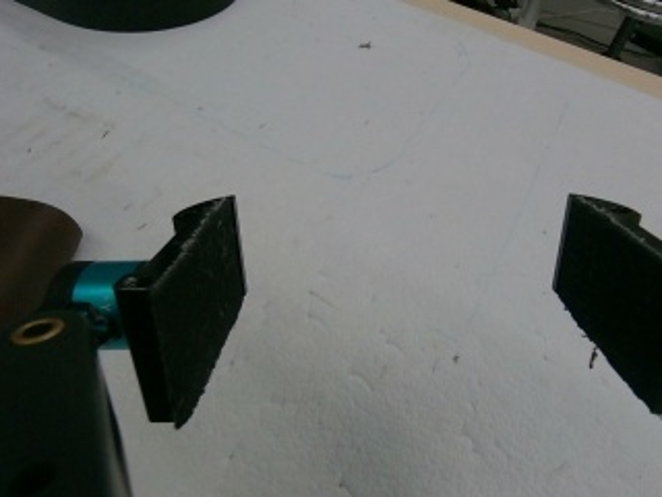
The point at <530, 450> lies at roughly 15.3 centimetres from the camera.
Seen from the camera, the point at <485, 278> lies at a depth of 19.7 centimetres.
Measured from the camera, the point at <249, 127> is 25.3 centimetres away.
As far as I can tell, the point at <3, 232> is 17.2 centimetres from the camera.
Between the point at <245, 61> and the point at <389, 307>, the one that lies farther from the camera is the point at <245, 61>.
In this image, the depth of the point at <19, 303> is roughly 16.3 centimetres.
